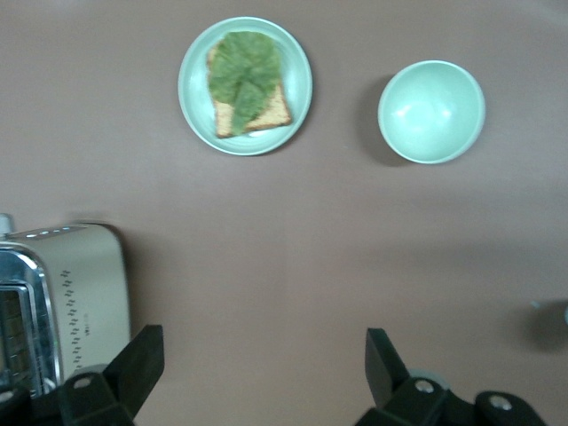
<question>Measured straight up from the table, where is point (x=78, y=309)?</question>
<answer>Approx. 0.134m</answer>
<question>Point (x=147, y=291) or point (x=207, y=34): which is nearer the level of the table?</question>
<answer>Point (x=147, y=291)</answer>
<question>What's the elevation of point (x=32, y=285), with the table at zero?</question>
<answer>Approx. 0.181m</answer>
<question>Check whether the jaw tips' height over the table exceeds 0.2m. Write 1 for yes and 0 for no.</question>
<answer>1</answer>
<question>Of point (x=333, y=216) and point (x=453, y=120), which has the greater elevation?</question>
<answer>Point (x=453, y=120)</answer>
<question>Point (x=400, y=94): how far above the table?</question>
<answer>Approx. 0.019m</answer>
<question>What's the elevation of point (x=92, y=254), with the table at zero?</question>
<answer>Approx. 0.087m</answer>
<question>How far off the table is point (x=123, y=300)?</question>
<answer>Approx. 0.033m</answer>
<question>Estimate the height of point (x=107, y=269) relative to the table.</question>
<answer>Approx. 0.061m</answer>
